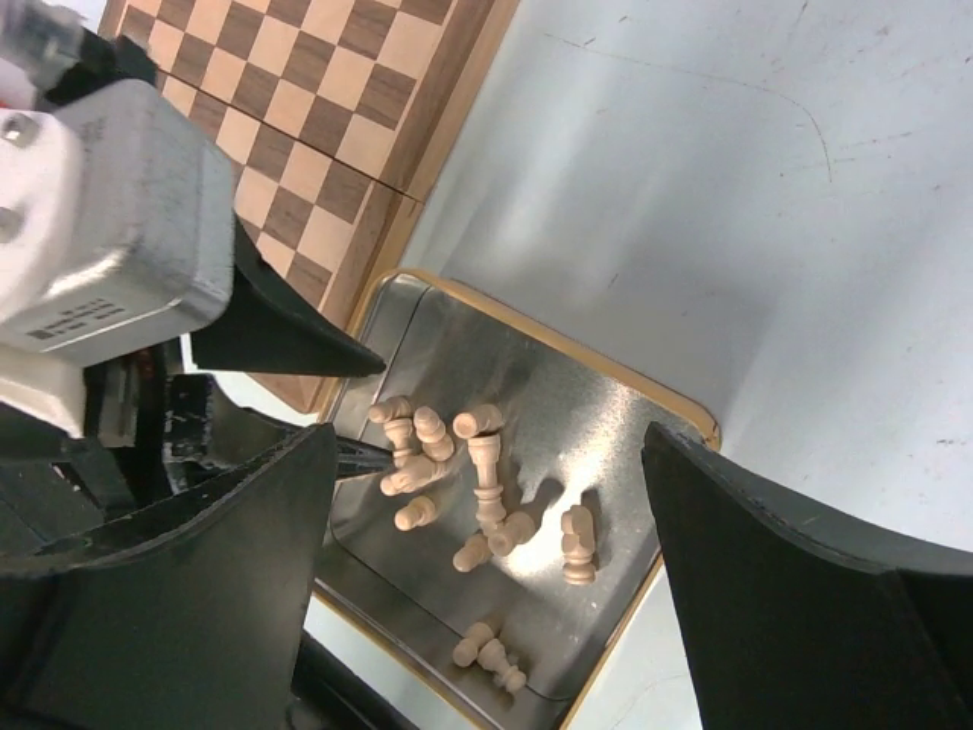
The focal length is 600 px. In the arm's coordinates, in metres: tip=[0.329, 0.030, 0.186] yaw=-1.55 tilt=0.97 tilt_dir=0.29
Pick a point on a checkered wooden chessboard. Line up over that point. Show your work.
Checkered wooden chessboard: at (329, 72)
Spot straight below the gripper: (612, 409)
Gap right in the image ≈ -0.155 m
Gap up in the image ≈ 0.193 m
Image right, in the arm's axes = (cos(yaw), sin(yaw)) = (cos(-1.55), sin(-1.55)) = (0.021, -1.000)
Image up, in the arm's axes = (-sin(yaw), cos(yaw)) = (1.000, 0.021)
Move = gap right × image right + gap up × image up = -0.155 × (0.021, -1.000) + 0.193 × (1.000, 0.021) = (0.190, 0.159) m
New position = tip + move = (0.329, 0.030) + (0.190, 0.159) = (0.519, 0.189) m
Length of the move = √(0.190² + 0.159²) = 0.248 m
Lined up before the move (within 0.02 m)? 0.248 ≥ 0.02, so no
